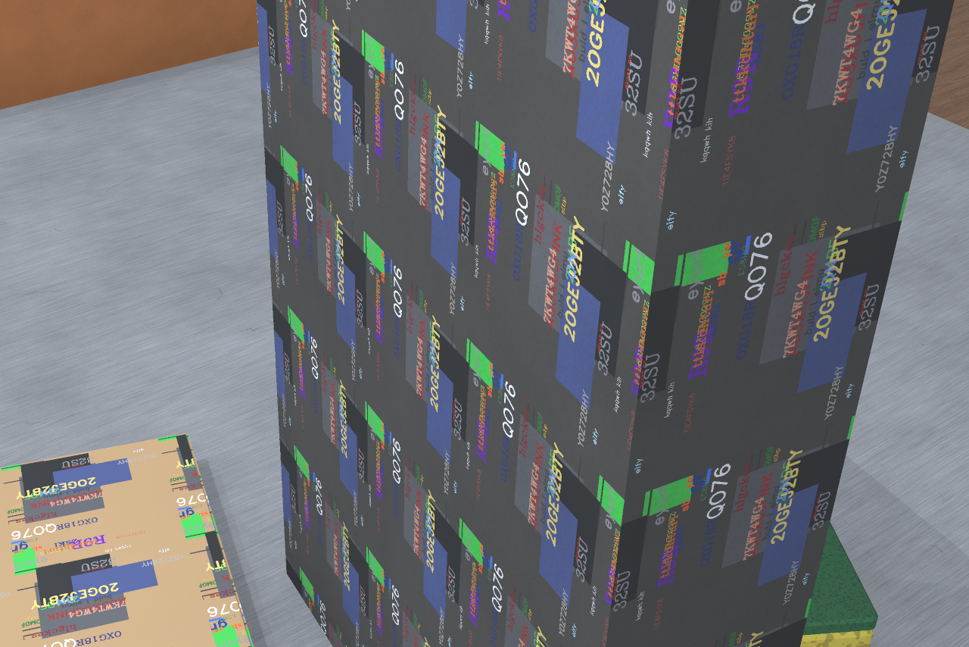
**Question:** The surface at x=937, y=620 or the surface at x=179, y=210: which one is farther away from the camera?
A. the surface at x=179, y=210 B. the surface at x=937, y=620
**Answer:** A.

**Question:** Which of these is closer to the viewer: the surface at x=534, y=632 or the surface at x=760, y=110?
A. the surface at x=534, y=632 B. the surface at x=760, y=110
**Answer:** B.

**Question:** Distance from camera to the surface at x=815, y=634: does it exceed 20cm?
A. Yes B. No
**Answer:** A.

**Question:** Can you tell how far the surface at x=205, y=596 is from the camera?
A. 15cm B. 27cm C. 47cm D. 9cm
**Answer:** C.

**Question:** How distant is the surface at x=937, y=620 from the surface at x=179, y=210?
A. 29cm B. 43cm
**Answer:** B.

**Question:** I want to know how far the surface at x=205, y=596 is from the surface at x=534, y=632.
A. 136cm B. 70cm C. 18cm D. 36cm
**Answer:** C.

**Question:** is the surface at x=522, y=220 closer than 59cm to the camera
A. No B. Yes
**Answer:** B.

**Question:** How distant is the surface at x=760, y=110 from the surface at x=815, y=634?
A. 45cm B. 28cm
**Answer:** B.

